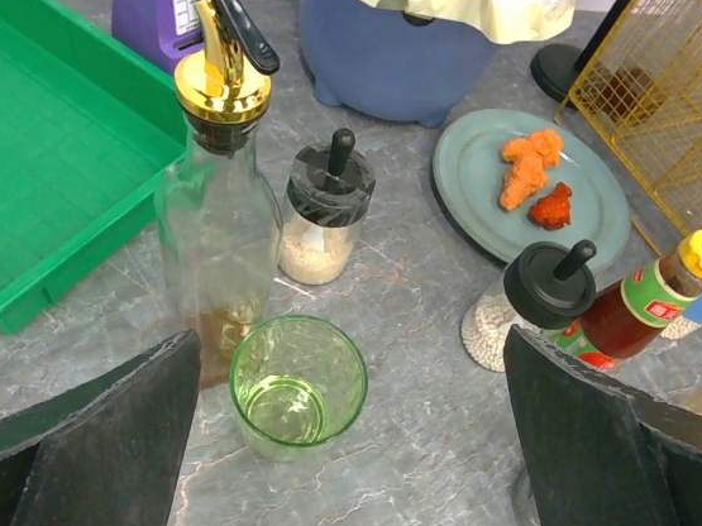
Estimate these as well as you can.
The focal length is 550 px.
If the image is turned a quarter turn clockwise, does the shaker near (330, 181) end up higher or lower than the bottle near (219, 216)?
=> lower
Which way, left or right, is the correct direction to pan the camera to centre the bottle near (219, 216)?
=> left
